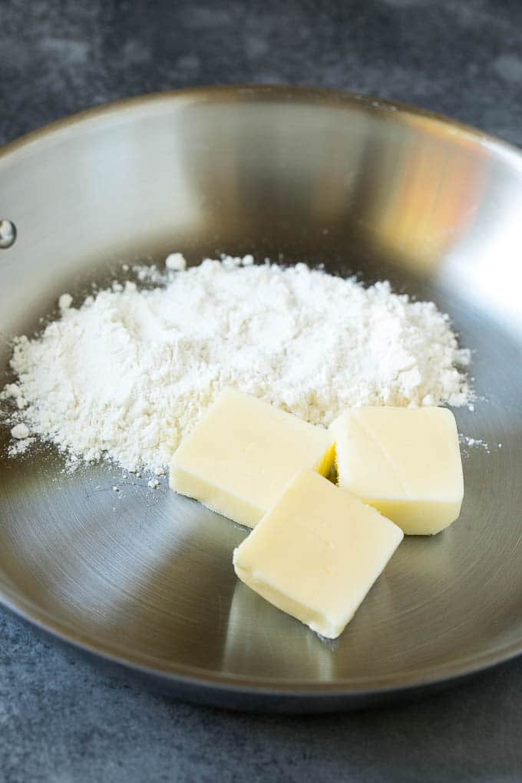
Along the camera's viewing axis, the butter pat located at [316, 553] is three hundred forty millimetres out.
Of point [44, 190] and point [358, 471], the one farther from the camera is point [44, 190].
Along the camera's viewing axis, point [14, 651] is three hundred forty-nine millimetres out.
The estimated depth of point [8, 189] from the camera is four hundred thirty millimetres.
distance from the butter pat located at [316, 553] to point [14, 651] is roughly seventy-nine millimetres
